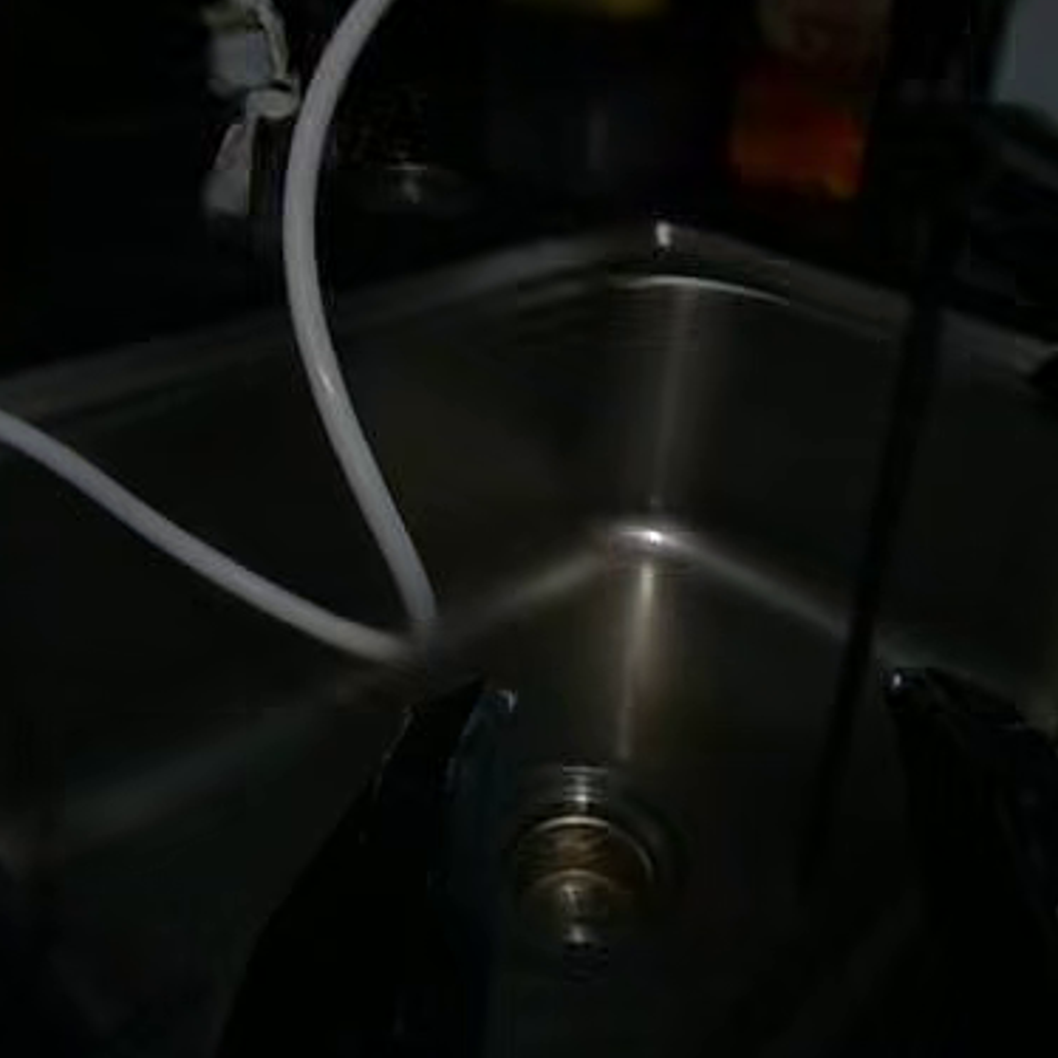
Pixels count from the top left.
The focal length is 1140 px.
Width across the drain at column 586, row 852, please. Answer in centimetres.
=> Around 7.5 cm, I'd say.
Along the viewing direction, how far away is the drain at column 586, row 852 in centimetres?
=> Close to 54.3 cm.
